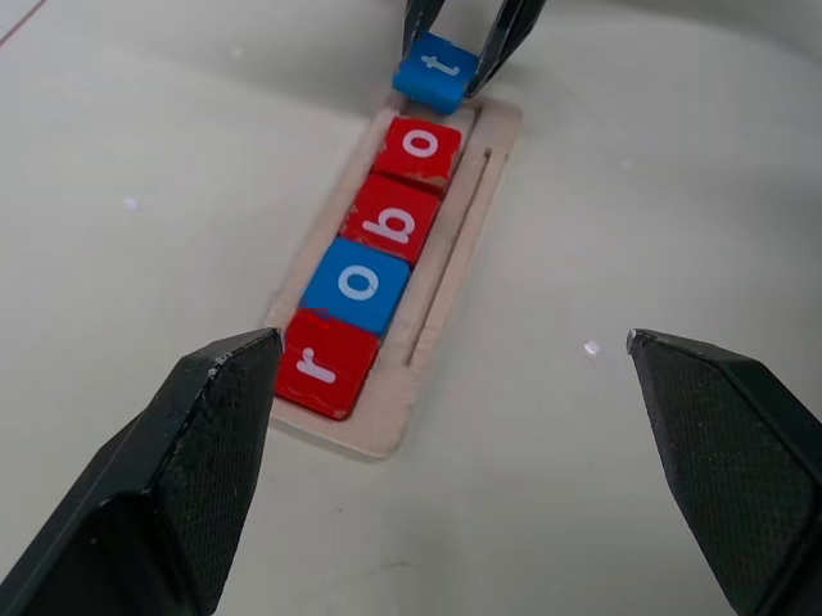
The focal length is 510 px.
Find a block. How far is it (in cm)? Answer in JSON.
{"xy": [357, 281], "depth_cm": 18.1}
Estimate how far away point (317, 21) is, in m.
0.246
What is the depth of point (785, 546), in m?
0.060
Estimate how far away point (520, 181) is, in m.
0.217
